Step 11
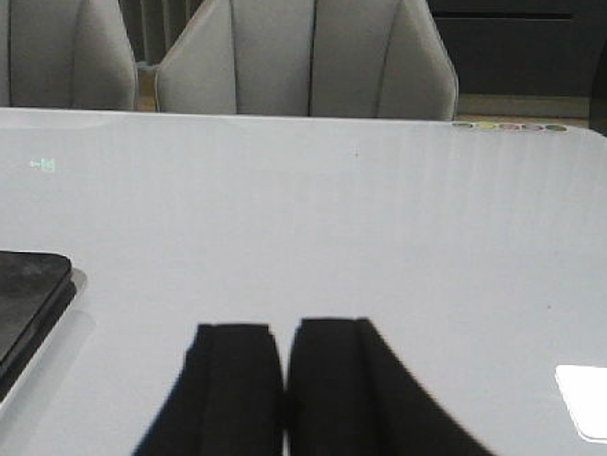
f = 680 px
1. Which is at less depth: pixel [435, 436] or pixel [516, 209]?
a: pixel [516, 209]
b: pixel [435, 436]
b
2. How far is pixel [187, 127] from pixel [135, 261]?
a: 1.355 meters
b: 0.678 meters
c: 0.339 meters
c
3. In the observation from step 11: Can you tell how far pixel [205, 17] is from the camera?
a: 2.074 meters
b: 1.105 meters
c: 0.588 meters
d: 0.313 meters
b
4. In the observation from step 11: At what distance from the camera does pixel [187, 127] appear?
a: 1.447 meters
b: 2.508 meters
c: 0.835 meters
c
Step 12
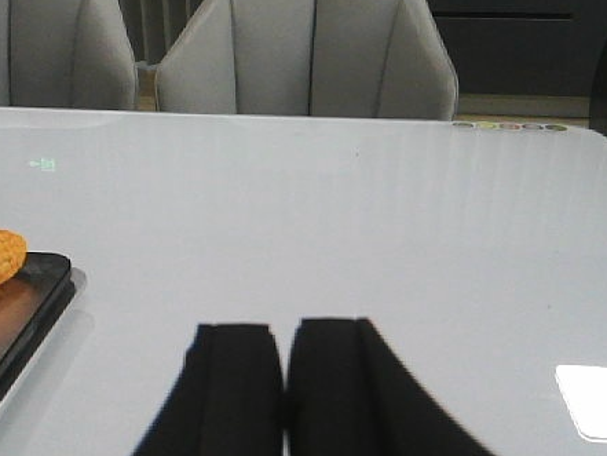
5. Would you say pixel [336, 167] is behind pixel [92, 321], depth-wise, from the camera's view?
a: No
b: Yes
b
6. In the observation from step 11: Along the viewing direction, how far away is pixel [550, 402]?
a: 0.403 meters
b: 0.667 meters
a
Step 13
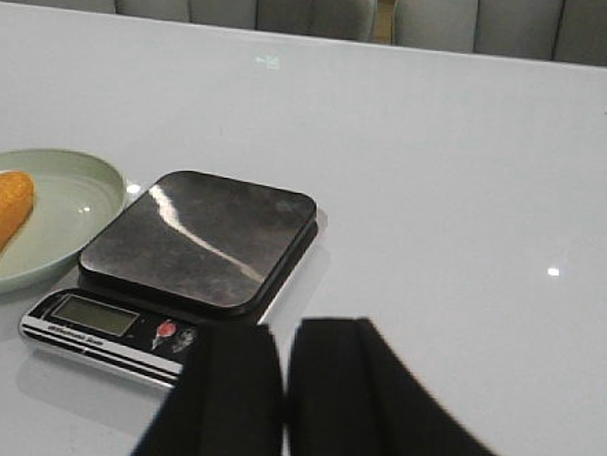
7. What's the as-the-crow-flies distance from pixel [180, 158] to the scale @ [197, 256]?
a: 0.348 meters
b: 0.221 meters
b
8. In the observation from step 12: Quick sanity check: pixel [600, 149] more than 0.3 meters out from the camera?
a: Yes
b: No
a
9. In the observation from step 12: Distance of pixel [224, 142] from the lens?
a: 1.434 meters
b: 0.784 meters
b
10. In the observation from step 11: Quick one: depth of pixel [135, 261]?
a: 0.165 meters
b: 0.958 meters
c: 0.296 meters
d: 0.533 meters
d
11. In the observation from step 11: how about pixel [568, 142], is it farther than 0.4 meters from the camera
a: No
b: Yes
b
